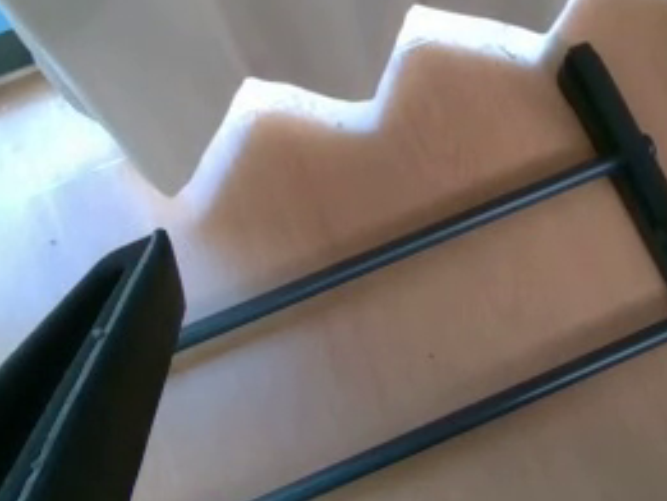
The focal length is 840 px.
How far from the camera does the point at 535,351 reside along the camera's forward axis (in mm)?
730

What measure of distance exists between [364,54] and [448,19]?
0.169 metres

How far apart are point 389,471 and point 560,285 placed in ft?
0.755

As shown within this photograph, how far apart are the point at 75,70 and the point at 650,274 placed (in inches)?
20.08

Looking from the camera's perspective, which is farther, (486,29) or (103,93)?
(486,29)

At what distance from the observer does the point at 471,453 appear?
705 millimetres

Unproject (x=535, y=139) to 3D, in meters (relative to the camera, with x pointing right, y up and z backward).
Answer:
(0.199, 0.109, -0.803)

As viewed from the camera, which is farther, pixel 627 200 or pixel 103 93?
pixel 627 200

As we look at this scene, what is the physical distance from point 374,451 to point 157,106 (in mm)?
339

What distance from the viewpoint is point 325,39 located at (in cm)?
70.7

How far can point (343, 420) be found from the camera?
72.9 cm

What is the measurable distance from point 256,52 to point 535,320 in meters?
0.345

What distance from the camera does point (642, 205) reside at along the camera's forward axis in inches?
29.33

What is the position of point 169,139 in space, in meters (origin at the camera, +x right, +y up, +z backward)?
(-0.136, 0.094, -0.736)

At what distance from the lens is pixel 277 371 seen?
753mm

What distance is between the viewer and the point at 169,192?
773mm

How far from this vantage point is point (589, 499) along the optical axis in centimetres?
67.9

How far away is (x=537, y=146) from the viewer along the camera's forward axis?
80.1 cm

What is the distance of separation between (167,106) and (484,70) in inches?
12.62

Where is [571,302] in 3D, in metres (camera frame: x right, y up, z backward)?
(0.219, -0.048, -0.742)
